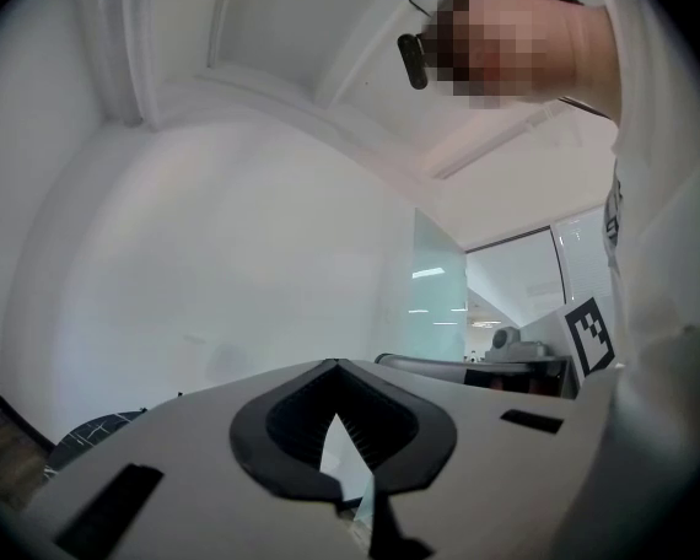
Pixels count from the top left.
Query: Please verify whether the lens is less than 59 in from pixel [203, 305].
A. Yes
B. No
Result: A
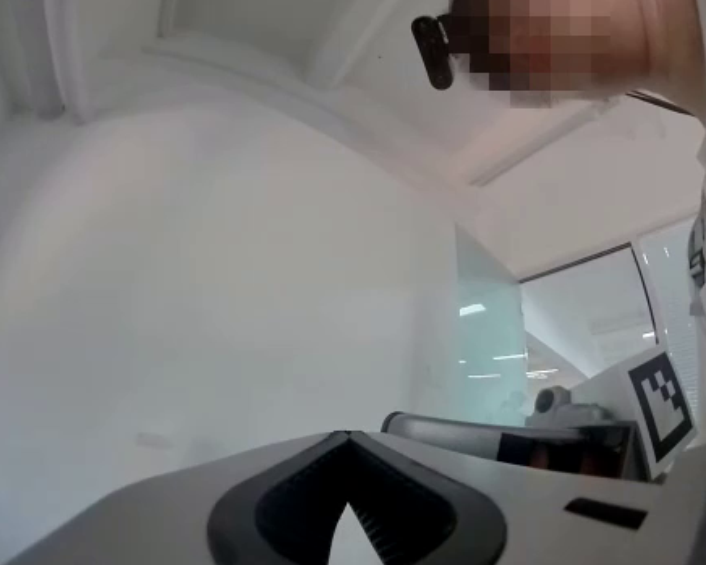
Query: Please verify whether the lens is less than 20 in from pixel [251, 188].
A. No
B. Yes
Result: A
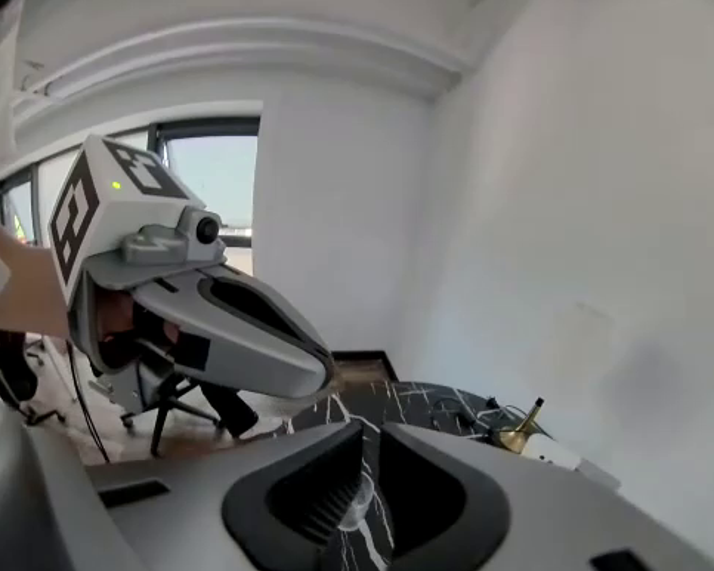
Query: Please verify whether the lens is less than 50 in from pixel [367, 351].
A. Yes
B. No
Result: B
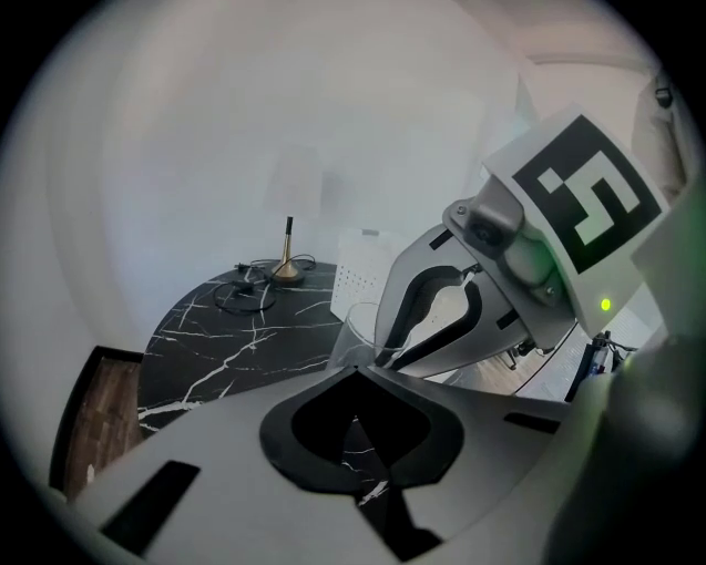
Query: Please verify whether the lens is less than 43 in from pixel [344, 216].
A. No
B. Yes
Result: B
